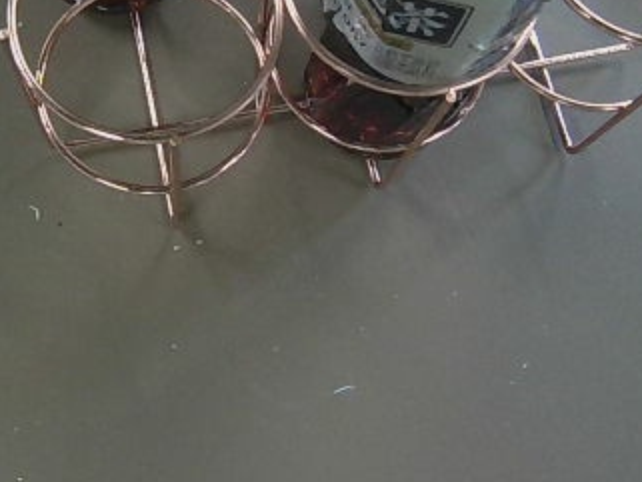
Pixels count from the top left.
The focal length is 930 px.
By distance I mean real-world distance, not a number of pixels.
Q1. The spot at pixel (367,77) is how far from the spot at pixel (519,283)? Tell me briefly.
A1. 14.7 centimeters

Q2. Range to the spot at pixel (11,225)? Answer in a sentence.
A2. It's about 37.6 centimeters away.

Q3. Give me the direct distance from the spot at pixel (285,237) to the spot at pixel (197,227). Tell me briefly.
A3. About 3.7 centimeters.

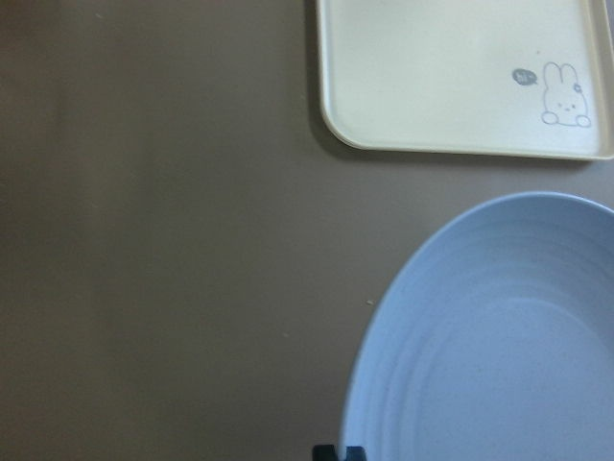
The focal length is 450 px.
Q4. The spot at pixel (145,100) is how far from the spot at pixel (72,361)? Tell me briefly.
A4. 16.9 centimeters

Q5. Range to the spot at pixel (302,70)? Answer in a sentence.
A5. It's about 33.4 centimeters away.

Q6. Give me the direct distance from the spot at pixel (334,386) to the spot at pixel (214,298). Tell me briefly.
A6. About 10.2 centimeters.

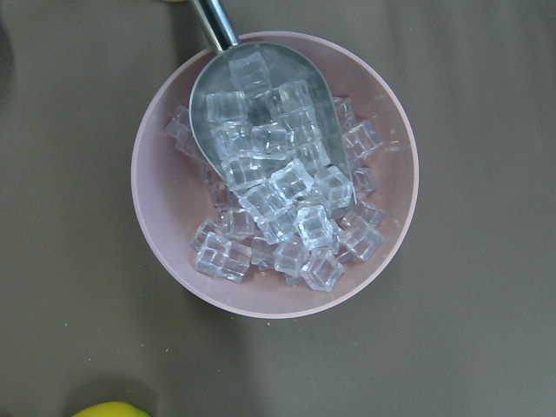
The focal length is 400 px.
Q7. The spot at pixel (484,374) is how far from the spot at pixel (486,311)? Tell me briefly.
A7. 6.1 centimeters

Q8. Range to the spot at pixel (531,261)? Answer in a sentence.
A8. It's about 37.9 centimeters away.

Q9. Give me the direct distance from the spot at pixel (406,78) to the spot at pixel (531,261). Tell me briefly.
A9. About 20.9 centimeters.

